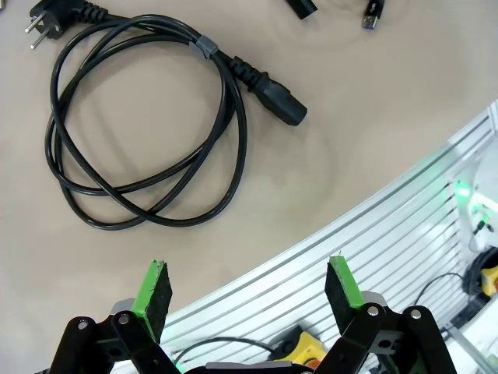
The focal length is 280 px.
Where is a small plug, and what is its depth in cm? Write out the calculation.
Pixel: (275, 97)
Opposite edges: (230, 61), (303, 119)
Apparent size = √((303 − 230)² + (119 − 61)²) = 93 px
Actual size ≈ 6.3 cm
Depth = focal length × actual size ÷ apparent size = 280 × 6.3 ÷ 93 = 19.0 cm
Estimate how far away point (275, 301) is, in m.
0.431
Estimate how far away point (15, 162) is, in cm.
18.2
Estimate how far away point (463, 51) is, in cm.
21.8
